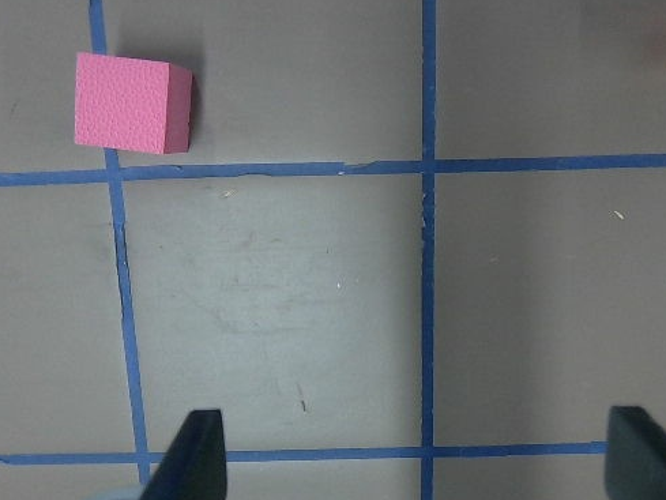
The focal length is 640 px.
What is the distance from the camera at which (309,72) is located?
47.8 centimetres

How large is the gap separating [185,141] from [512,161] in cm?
24.8

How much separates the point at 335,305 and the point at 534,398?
0.184 metres

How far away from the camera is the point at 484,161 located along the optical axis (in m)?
0.484

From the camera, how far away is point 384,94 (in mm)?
478

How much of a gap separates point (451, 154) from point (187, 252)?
0.723 feet

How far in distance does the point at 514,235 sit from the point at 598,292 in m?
0.084

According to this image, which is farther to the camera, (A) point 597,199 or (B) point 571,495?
(B) point 571,495

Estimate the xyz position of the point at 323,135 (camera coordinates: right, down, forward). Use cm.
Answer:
(-0.7, -8.7, 48.7)

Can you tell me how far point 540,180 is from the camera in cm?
48.4

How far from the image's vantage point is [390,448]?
537 mm

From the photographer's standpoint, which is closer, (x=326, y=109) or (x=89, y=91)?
(x=89, y=91)

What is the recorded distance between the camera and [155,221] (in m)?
0.508

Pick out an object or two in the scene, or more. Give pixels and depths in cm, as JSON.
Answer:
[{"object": "pinkish-red block", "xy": [130, 101], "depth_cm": 42.9}]

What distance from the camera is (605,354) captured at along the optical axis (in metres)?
0.510

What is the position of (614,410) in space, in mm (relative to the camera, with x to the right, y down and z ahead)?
(61, 35, 135)

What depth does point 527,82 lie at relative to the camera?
0.470 m

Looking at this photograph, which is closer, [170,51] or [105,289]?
[170,51]
